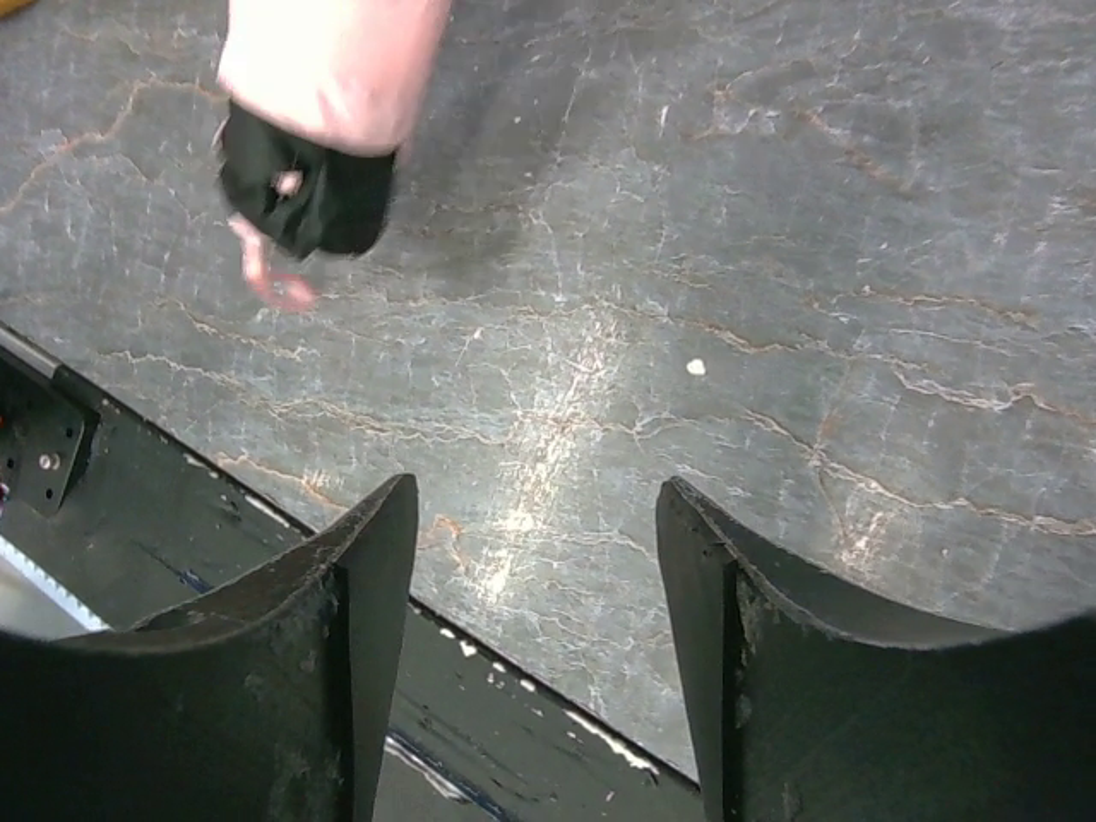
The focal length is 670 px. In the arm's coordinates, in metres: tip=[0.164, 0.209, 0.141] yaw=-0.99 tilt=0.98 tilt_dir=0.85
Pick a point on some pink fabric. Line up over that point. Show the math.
Pink fabric: at (333, 69)
Where the gripper would land: (660, 468)
Gap right in the picture: about -0.073 m
Gap up in the picture: about 0.123 m
Picture right, in the arm's axes = (cos(yaw), sin(yaw)) = (cos(-0.99), sin(-0.99)) = (0.549, -0.836)
Picture up, in the arm's axes = (-sin(yaw), cos(yaw)) = (0.836, 0.549)
Move = gap right * picture right + gap up * picture up = -0.073 * (0.549, -0.836) + 0.123 * (0.836, 0.549) = (0.063, 0.129) m
Goal = tip + move = (0.164, 0.209) + (0.063, 0.129) = (0.227, 0.338) m
Distance to move = sqrt(0.063^2 + 0.129^2) = 0.144 m
Lined up already (within 0.02 m)? 0.144 >= 0.02, so no
